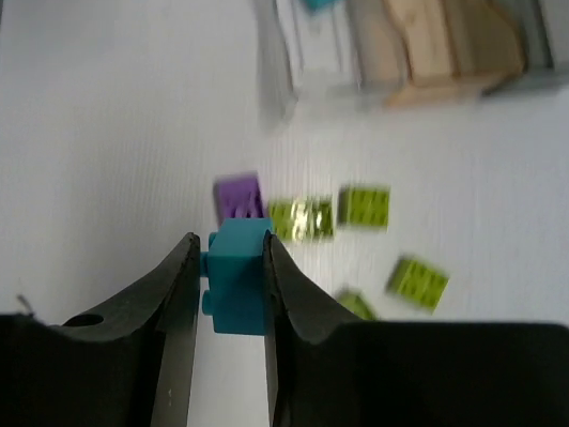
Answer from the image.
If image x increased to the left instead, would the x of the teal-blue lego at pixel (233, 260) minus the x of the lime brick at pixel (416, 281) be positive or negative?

positive

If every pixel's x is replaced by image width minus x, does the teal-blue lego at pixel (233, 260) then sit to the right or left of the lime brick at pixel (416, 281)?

right

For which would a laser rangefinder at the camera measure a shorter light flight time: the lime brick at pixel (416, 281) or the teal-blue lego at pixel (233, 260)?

the teal-blue lego

